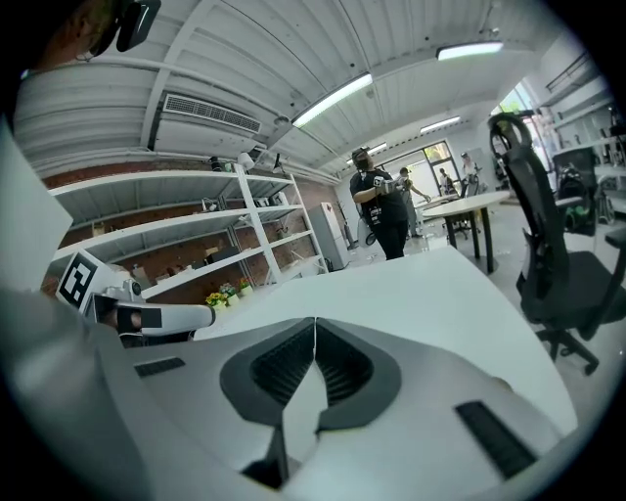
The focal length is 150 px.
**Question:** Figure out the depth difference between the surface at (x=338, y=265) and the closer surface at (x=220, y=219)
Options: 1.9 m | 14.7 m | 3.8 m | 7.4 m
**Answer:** 1.9 m

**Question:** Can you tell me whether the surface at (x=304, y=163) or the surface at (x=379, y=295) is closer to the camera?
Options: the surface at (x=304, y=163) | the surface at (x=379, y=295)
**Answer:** the surface at (x=379, y=295)

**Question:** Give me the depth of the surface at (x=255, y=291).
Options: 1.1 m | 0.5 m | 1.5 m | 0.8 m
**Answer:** 1.5 m

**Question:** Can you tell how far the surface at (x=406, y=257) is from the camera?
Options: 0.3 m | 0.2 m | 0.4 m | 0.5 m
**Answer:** 0.5 m

